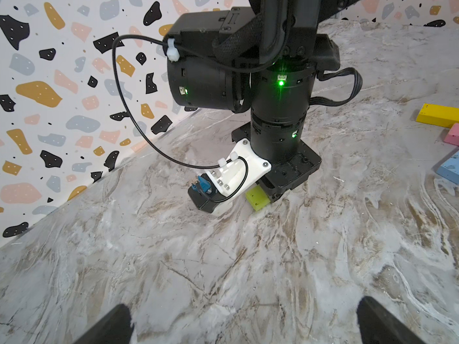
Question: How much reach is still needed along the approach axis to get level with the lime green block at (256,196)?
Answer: Close to 0.233m.

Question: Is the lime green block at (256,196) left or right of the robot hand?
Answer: The answer is right.

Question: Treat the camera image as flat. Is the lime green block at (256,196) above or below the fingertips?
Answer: In the camera image, the lime green block at (256,196) is above the fingertips.

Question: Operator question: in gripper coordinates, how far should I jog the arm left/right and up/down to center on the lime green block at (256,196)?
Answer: Go 0.030m right and 0.074m down.

